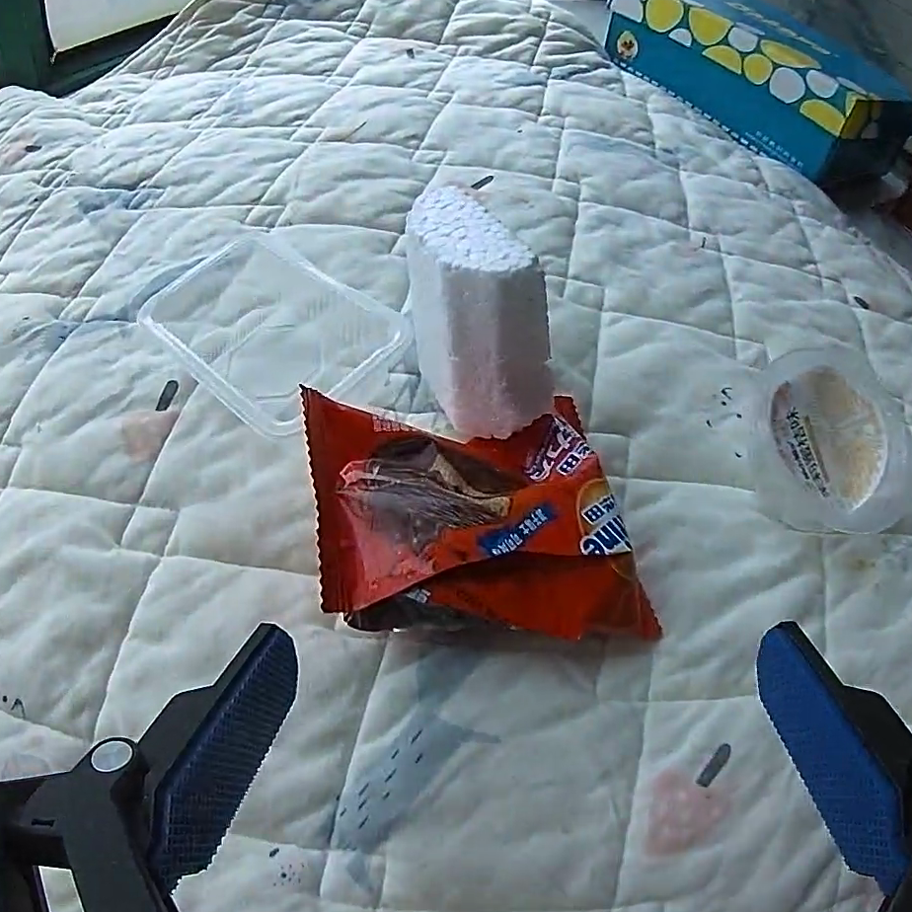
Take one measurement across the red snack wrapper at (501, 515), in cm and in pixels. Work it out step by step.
True size ≈ 7.9 cm
Edge pixels: (318, 510), (621, 519)
Size in the image = √((621 - 318)² + (519 - 510)²) = 303 px
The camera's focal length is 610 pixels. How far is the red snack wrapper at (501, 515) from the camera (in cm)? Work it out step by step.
Distance from the camera = focal length · true size / size in the image = 610 · 7.9 / 303 = 15.9 cm
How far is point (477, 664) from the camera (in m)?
0.165
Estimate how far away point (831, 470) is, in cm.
20.0
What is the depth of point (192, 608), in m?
0.157
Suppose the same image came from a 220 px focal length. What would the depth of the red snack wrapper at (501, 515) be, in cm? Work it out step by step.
Distance from the camera = focal length · true size / size in the image = 220 · 7.9 / 303 = 5.7 cm
